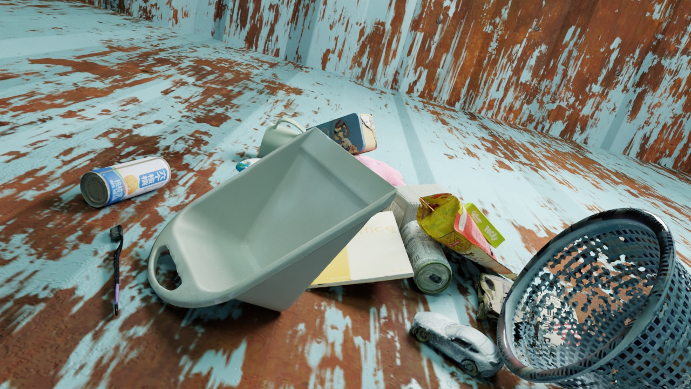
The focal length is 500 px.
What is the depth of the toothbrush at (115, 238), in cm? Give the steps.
Edge pixels: (113, 226), (118, 314)
True span across the view ~ 10.4 cm
Apparent span = sqrt((118 - 113)**2 + (314 - 226)**2) = 88 px
Distance = focal length * true span / apparent span = 500 * 10.4 / 88 = 59.1 cm
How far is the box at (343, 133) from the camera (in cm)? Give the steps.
Edge pixels: (315, 127), (374, 127)
True span across the view ~ 13.4 cm
Apparent span = 374 - 315 = 59 px
Distance = focal length * true span / apparent span = 500 * 13.4 / 59 = 113.6 cm
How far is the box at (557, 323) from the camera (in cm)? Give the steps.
Edge pixels: (549, 293), (549, 347)
True span across the view ~ 7.7 cm
Apparent span = 347 - 293 = 54 px
Distance = focal length * true span / apparent span = 500 * 7.7 / 54 = 71.3 cm
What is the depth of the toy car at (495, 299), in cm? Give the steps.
Edge pixels: (494, 275), (494, 322)
True span across the view ~ 7.0 cm
Apparent span = 322 - 275 = 47 px
Distance = focal length * true span / apparent span = 500 * 7.0 / 47 = 74.5 cm
